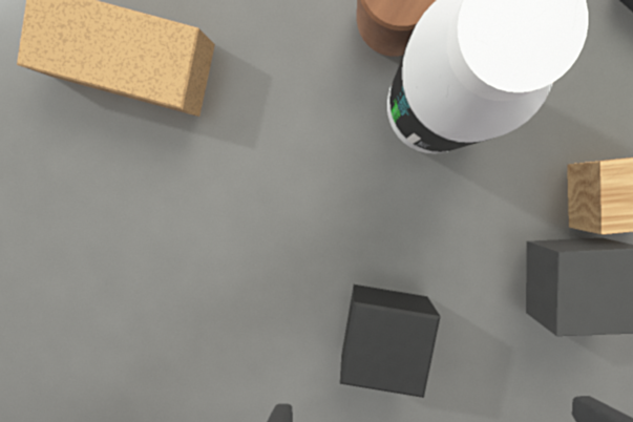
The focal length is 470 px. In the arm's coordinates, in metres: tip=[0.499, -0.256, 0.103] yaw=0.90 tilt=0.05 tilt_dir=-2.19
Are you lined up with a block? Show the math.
Block: at (388, 341)
Going straight down, the gripper lands at: (402, 324)
Error right in the picture ≈ -0.006 m
Error up in the picture ≈ -0.007 m
Picture right, in the arm's axes = (cos(yaw), sin(yaw)) = (cos(0.90), sin(0.90)) = (0.622, 0.783)
Picture up, in the arm's axes = (-sin(yaw), cos(yaw)) = (-0.783, 0.622)
Move = error right × picture right + error up × picture up = -0.006 × (0.622, 0.783) + (-0.007) × (-0.783, 0.622) = (0.002, -0.009) m
New position = tip + move = (0.499, -0.256) + (0.002, -0.009) = (0.501, -0.265) m
Distance to move = √(0.002² + (-0.009)²) = 0.009 m
Lined up (within 0.02 m)? 0.009 < 0.02, so yes
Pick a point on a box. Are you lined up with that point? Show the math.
Box: at (118, 51)
Going straight down, the gripper lands at: (402, 324)
Error right in the picture ≈ -0.119 m
Error up in the picture ≈ 0.119 m
Picture right, in the arm's axes = (cos(yaw), sin(yaw)) = (cos(0.90), sin(0.90)) = (0.622, 0.783)
Picture up, in the arm's axes = (-sin(yaw), cos(yaw)) = (-0.783, 0.622)
Move = error right × picture right + error up × picture up = -0.119 × (0.622, 0.783) + 0.119 × (-0.783, 0.622) = (-0.167, -0.019) m
New position = tip + move = (0.499, -0.256) + (-0.167, -0.019) = (0.332, -0.275) m
Distance to move = √((-0.167)² + (-0.019)²) = 0.168 m
Lined up (within 0.02 m)? 0.168 ≥ 0.02, so no
